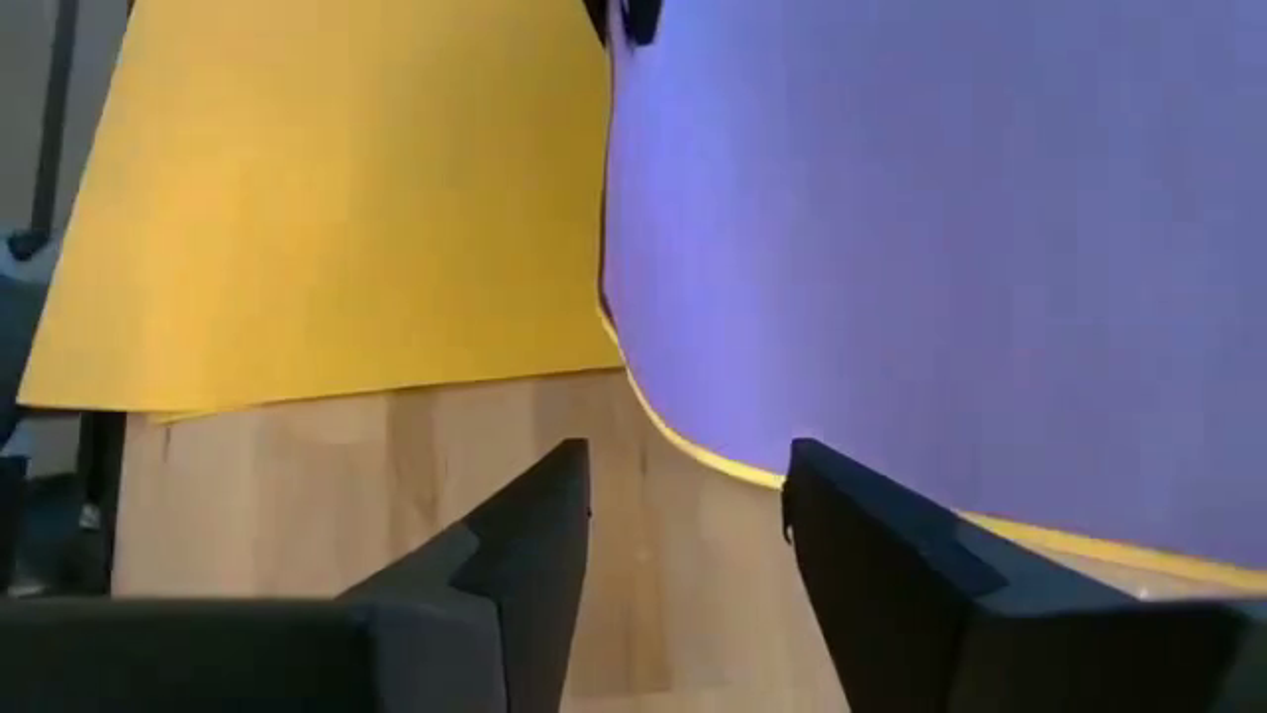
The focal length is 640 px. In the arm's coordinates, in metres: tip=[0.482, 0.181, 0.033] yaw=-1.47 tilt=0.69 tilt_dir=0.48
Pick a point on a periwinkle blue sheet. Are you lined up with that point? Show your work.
Periwinkle blue sheet: at (935, 278)
Spot straight below the gripper: (734, 486)
Offset right in the image ≈ 0.048 m
Offset up in the image ≈ 0.045 m
Image right, in the arm's axes = (cos(yaw), sin(yaw)) = (cos(-1.47), sin(-1.47)) = (0.101, -0.995)
Image up, in the arm's axes = (-sin(yaw), cos(yaw)) = (0.995, 0.101)
Move = offset right · image right + offset up · image up = 0.048 · (0.101, -0.995) + 0.045 · (0.995, 0.101) = (0.050, -0.043) m
Target = tip + move = (0.482, 0.181) + (0.050, -0.043) = (0.532, 0.138) m
Distance to move = √(0.050² + (-0.043)²) = 0.066 m
Lined up (within 0.02 m)? 0.066 ≥ 0.02, so no
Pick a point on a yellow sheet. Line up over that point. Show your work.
Yellow sheet: at (331, 240)
Spot straight below the gripper: (734, 486)
Offset right in the image ≈ -0.121 m
Offset up in the image ≈ 0.078 m
Image right, in the arm's axes = (cos(yaw), sin(yaw)) = (cos(-1.47), sin(-1.47)) = (0.101, -0.995)
Image up, in the arm's axes = (-sin(yaw), cos(yaw)) = (0.995, 0.101)
Move = offset right · image right + offset up · image up = -0.121 · (0.101, -0.995) + 0.078 · (0.995, 0.101) = (0.065, 0.128) m
Target = tip + move = (0.482, 0.181) + (0.065, 0.128) = (0.547, 0.309) m
Distance to move = √(0.065² + 0.128²) = 0.144 m
Lined up already (within 0.02 m)? 0.144 ≥ 0.02, so no
